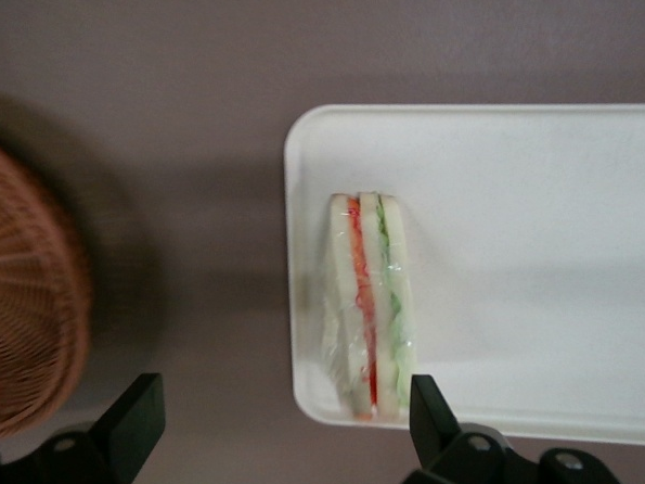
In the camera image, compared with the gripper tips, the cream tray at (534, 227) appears higher.
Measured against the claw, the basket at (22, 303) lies left.
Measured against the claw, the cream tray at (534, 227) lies right.
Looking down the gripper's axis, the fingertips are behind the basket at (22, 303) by 19.4 centimeters.
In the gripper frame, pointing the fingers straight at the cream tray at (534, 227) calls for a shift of 16.9 centimeters to the right and 4.0 centimeters up.
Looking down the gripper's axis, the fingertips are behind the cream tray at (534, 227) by 15.0 centimeters.
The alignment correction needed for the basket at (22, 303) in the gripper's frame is 24.4 centimeters to the left and 3.0 centimeters down.
